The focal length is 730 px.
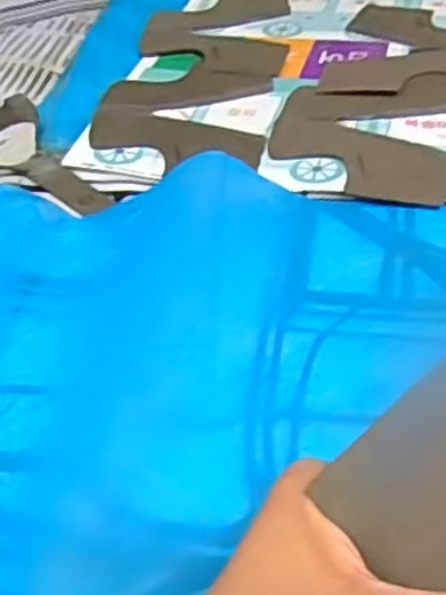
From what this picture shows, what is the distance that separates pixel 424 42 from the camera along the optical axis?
2.388 feet

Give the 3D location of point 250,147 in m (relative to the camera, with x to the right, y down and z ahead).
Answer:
(0.022, -0.120, 0.613)

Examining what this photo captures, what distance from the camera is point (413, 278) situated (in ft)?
1.586

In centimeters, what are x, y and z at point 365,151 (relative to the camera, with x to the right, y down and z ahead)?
(11.1, -11.2, 58.7)

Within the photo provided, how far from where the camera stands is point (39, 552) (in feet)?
1.108

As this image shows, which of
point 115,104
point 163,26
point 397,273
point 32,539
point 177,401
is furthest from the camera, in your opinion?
point 163,26

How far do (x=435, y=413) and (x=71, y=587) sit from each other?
7.84 inches

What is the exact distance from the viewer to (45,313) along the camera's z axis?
18.54 inches

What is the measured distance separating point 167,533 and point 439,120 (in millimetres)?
426

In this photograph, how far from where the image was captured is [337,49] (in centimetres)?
73.4

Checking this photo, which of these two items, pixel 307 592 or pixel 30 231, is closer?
pixel 307 592

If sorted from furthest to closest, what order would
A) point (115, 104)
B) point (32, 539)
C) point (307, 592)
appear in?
point (115, 104)
point (32, 539)
point (307, 592)

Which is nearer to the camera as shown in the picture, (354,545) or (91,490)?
(354,545)

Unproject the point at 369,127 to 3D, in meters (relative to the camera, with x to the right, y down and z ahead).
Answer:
(0.120, -0.138, 0.622)

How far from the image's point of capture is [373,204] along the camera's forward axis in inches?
21.40

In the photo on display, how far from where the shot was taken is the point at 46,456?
0.383 metres

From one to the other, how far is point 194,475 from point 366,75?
441 millimetres

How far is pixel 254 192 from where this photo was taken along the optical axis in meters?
0.518

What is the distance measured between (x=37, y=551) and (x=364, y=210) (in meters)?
0.333

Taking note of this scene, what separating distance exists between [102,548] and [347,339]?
19.1 centimetres

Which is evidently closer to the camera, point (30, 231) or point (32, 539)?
point (32, 539)

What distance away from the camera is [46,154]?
62.2cm

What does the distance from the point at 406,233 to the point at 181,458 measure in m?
0.241
